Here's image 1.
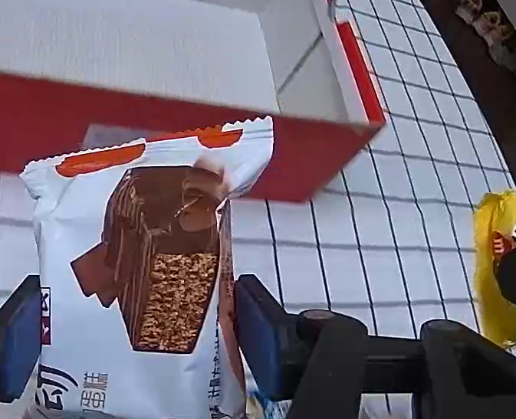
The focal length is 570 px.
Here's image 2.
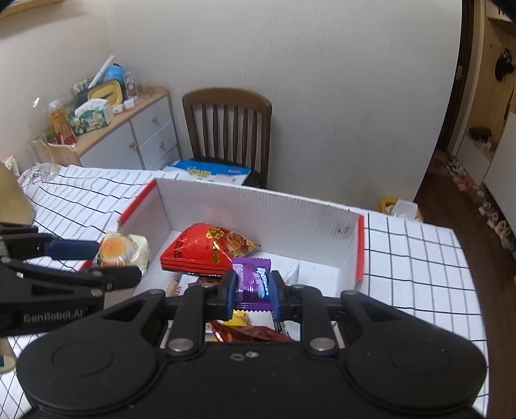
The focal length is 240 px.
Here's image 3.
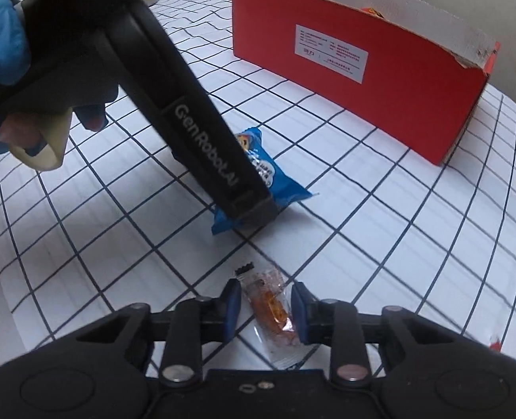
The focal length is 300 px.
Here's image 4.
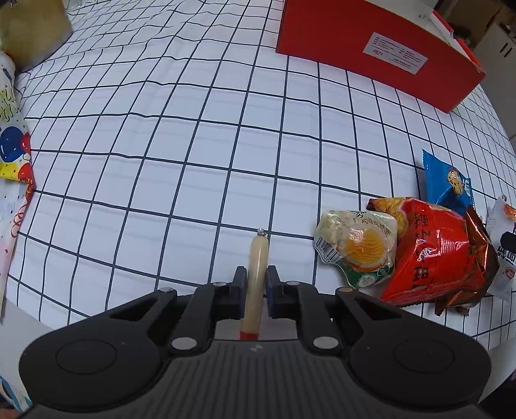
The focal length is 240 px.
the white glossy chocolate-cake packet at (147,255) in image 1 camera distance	12.8 cm
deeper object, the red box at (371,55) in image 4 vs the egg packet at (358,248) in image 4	the red box
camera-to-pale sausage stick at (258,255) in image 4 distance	14.8 cm
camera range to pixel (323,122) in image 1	32.0 cm
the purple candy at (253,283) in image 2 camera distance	13.2 cm
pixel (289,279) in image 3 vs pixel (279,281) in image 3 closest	pixel (279,281) in image 3
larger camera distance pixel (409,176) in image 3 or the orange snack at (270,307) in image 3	pixel (409,176) in image 3
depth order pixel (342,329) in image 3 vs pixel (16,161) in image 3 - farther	pixel (16,161) in image 3
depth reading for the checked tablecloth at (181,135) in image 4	19.5 cm
